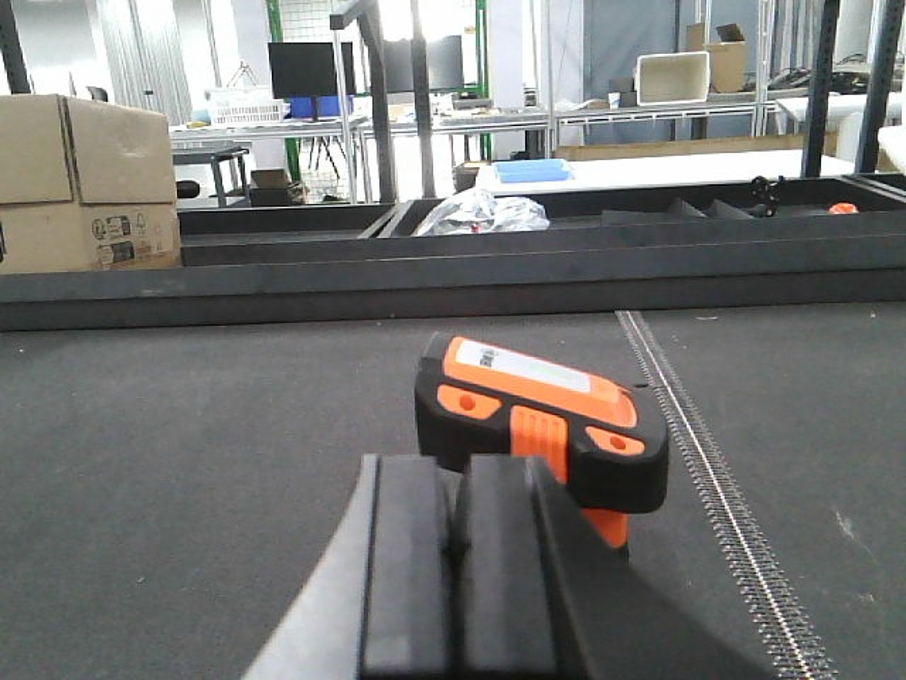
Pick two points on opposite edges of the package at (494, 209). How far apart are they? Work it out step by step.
Real size ≈ 26.1 cm
Edge pixels: (431, 213), (543, 207)
Size in the image = √((543 − 431)² + (213 − 207)²) = 112 px
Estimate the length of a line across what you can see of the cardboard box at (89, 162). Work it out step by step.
Real size ≈ 21.7 cm
Edge pixels: (89, 102), (89, 268)
Size in the image = 268 − 102 = 166 px
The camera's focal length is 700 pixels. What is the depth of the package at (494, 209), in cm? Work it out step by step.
Depth = focal length × real size ÷ size in the image = 700 × 26.1 ÷ 112 = 163.1 cm
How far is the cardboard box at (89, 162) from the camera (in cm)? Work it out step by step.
Depth = focal length × real size ÷ size in the image = 700 × 21.7 ÷ 166 = 91.5 cm
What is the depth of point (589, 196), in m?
1.842
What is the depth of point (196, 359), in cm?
80.6
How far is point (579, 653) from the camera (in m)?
0.075
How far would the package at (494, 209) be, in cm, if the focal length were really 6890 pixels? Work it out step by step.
Depth = focal length × real size ÷ size in the image = 6890 × 26.1 ÷ 112 = 1605.6 cm
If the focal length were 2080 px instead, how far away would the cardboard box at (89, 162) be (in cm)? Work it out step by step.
Depth = focal length × real size ÷ size in the image = 2080 × 21.7 ÷ 166 = 271.9 cm
